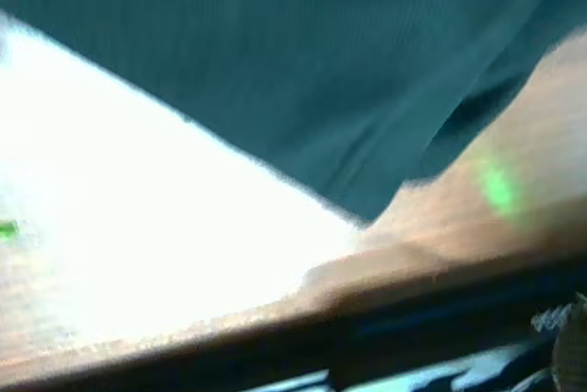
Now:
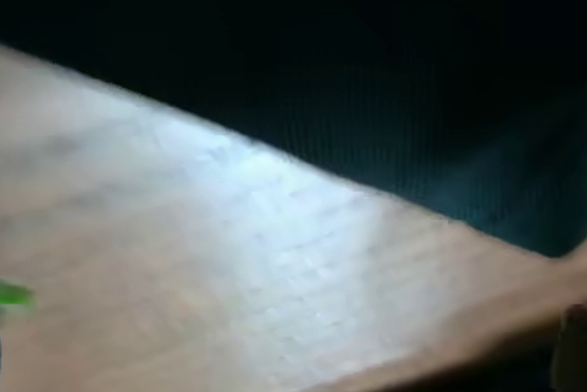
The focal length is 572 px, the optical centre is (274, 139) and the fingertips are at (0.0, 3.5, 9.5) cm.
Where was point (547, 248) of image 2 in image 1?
[363, 212]
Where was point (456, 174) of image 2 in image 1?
[306, 148]
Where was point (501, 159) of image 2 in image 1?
[337, 143]
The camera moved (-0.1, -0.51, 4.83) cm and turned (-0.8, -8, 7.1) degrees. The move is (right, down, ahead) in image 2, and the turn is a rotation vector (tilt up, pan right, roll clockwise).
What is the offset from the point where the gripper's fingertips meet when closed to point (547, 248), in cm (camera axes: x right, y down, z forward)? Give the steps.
Match in image 1: (363, 212)
Lens distortion: small
Without the rotation = (363, 212) rotated by (0.8, 8, -7.1) degrees = (455, 189)
Disparity in x = 455 − 547 = -92 px
Pixels from centre = 455 − 274 = 181 px
Depth = (focal length × move right − pixels from centre × move ahead) / disparity = (572 × (-0.1) − 181 × 4.83) / (-92) = (-57.2 − 874.23) / (-92) = -931.43 / (-92) = 10.1 cm
Right of the camera = (x − centre x) × depth / focal length = (547 − 274) × 10.1 / 572 = 4.8 cm
Down from the camera = (y − centre y) × depth / focal length = (248 − 139) × 10.1 / 572 = 1.9 cm
Offset = (right, down, depth) − fingertips = (4.8, 1.9, 10.1) − (0.0, 3.5, 9.5) = (4.8, -1.6, 0.6) cm
Is that point where the fingertips would close? maybe
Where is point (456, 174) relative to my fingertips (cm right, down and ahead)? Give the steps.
Match in image 1: (306, 148)
Lens distortion: small
Without the rotation = (306, 148) rotated by (0.8, 8, -7.1) degrees = (387, 131)
Disparity in x = 387 − 456 = -69 px
Pixels from centre = 387 − 274 = 113 px
Depth = (focal length × move right − pixels from centre × move ahead) / disparity = (572 × (-0.1) − 113 × 4.83) / (-69) = (-57.2 − 545.79) / (-69) = -602.99 / (-69) = 8.7 cm
Right of the camera = (x − centre x) × depth / focal length = (456 − 274) × 8.7 / 572 = 2.8 cm
Down from the camera = (y − centre y) × depth / focal length = (174 − 139) × 8.7 / 572 = 0.5 cm
Offset = (right, down, depth) − fingertips = (2.8, 0.5, 8.7) − (0.0, 3.5, 9.5) = (2.8, -3.0, -0.8) cm
Is that point where the fingertips would close? no
